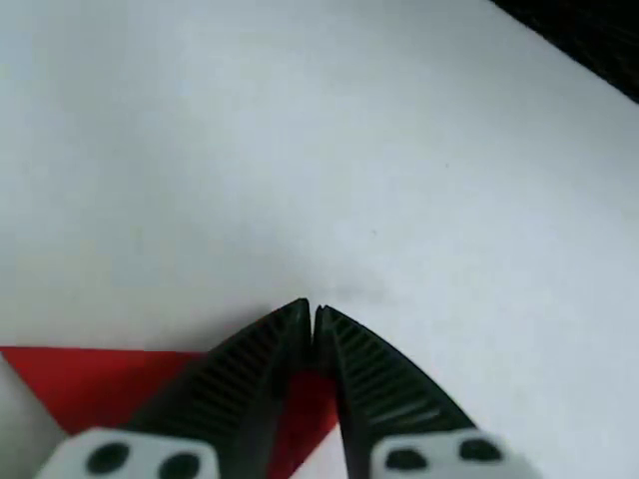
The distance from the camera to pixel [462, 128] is 7.1 inches.
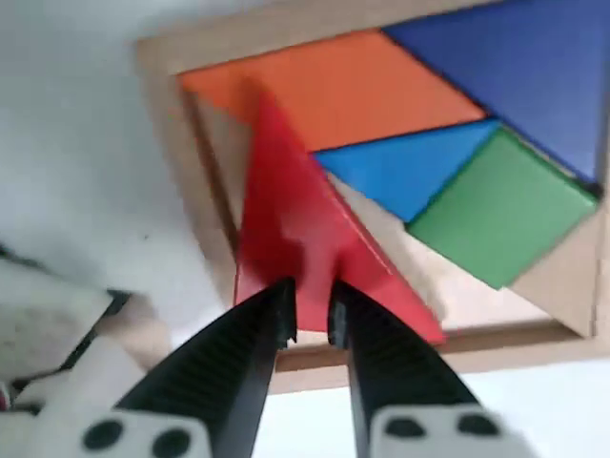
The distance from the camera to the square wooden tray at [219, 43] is 4.3 inches.
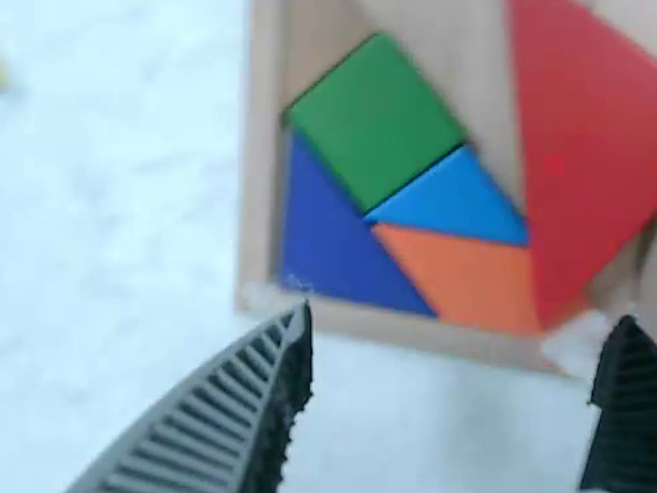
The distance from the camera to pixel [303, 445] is 8.3 inches.
